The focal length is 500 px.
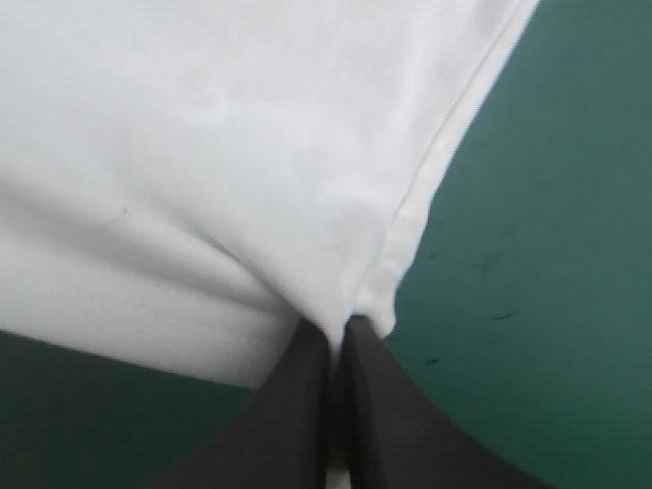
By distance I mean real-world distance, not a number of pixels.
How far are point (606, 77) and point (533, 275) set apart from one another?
76 millimetres

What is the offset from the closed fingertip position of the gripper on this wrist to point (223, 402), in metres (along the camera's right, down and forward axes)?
(-0.041, 0.038, 0.074)

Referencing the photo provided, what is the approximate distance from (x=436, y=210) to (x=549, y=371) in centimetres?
8.7

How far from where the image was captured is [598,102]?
0.179 metres

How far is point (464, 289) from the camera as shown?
19.5 cm

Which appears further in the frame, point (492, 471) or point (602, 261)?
point (602, 261)

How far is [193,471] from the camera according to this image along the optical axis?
6.3cm

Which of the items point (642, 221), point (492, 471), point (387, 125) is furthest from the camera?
point (642, 221)

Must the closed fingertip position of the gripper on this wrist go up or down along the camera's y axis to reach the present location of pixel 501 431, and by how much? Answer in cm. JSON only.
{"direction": "down", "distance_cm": 5.7}

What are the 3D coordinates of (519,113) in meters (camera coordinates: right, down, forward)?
(0.068, -0.038, 0.177)

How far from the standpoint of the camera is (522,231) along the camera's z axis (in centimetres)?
19.1

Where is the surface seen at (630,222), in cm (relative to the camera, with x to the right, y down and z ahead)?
(11.7, 0.1, 19.4)

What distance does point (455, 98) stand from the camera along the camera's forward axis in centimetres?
16.2

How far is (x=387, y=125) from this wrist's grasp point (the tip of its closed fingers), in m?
0.073

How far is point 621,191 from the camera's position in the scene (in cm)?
19.0

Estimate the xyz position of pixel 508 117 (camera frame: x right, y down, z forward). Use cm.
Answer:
(6.4, -3.6, 17.7)

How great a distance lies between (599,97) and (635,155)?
0.090 feet

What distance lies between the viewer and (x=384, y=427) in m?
0.074

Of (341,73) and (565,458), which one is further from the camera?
(565,458)

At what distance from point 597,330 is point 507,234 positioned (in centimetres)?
5.9

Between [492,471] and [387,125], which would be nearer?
[492,471]

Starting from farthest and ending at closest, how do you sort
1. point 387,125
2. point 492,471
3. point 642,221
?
point 642,221 → point 387,125 → point 492,471

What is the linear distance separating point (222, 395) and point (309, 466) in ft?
0.466

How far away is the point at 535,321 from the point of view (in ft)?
0.663

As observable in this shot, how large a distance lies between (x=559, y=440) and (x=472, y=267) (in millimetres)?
92

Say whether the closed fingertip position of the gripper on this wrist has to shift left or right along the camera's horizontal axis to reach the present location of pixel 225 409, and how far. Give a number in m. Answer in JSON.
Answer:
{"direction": "left", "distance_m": 0.040}

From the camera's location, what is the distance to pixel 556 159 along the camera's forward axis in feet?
0.602
